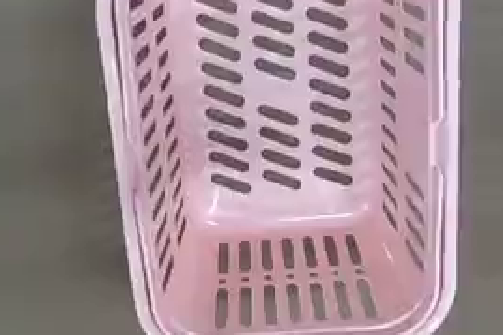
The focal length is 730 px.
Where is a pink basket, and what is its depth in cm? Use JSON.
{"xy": [283, 45], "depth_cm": 55.6}
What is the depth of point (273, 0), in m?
0.545
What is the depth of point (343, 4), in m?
0.547
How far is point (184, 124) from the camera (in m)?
0.563
